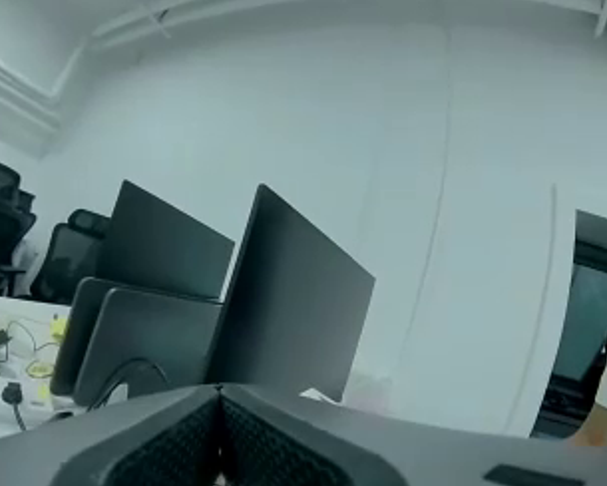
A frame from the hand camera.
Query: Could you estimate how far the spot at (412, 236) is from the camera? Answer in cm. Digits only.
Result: 137.4
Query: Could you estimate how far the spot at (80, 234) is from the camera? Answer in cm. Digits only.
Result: 168.6
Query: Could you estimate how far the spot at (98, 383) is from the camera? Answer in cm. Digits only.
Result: 43.0
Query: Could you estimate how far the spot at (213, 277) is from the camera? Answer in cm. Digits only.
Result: 96.9
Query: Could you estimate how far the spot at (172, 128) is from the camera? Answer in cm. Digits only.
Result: 202.2
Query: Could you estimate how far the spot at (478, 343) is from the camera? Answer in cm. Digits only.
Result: 118.7
